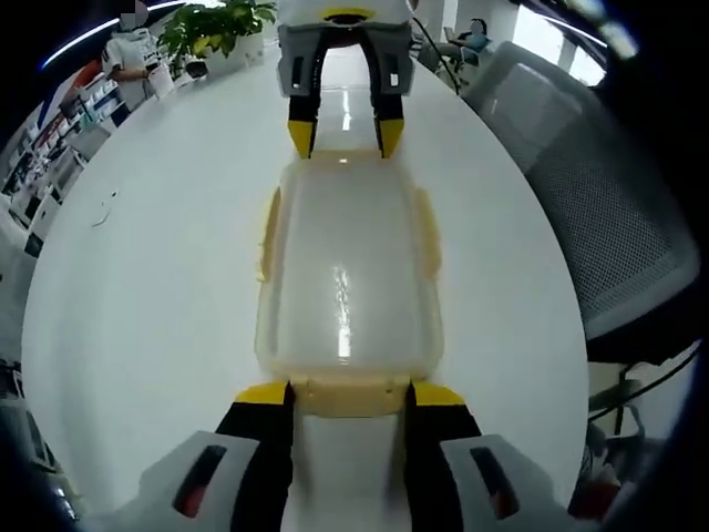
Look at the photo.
In this picture, how far from the camera is point [194, 251]? Use mm. -> 163
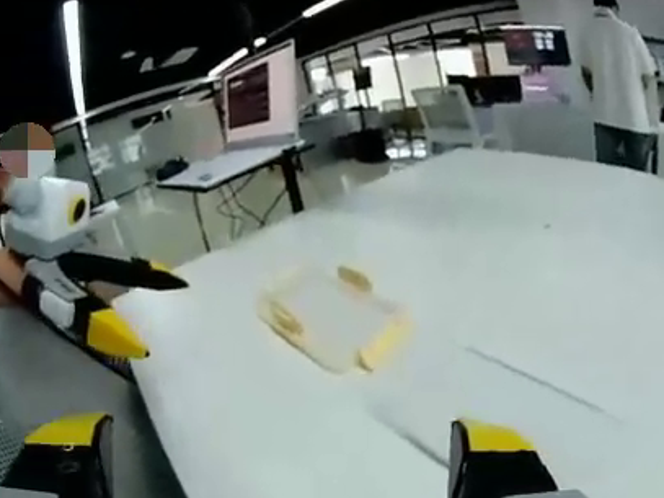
In this picture, how far from the camera is point [181, 425]? Use mm. -> 260
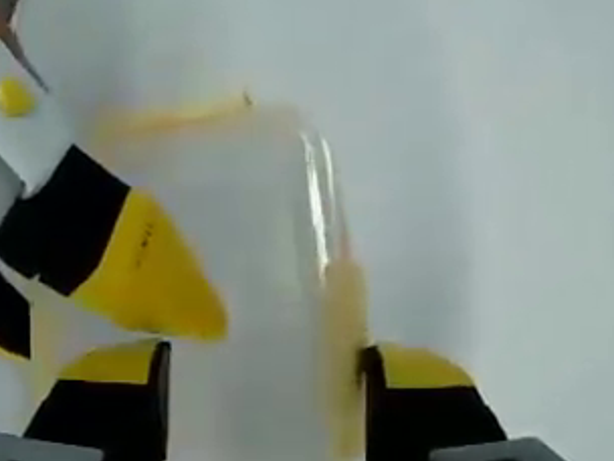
In this picture, how far from the camera is point [297, 453]? Use mm. -> 187
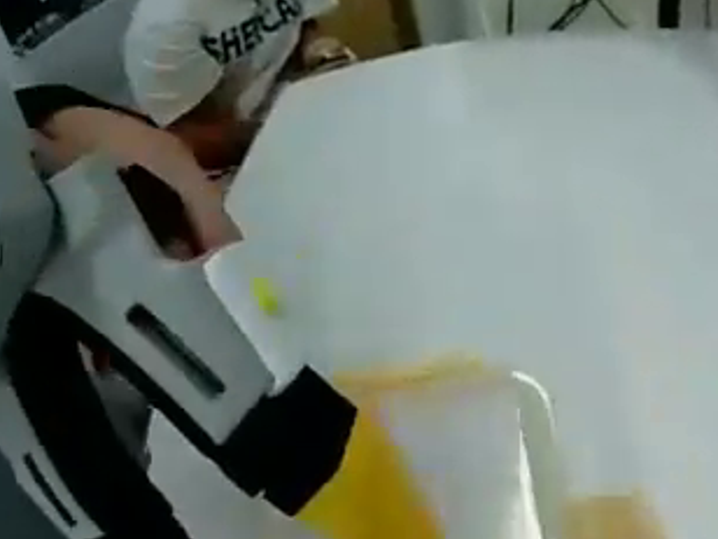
In this picture, how far from the camera is point [287, 334]? Use mm. -> 309
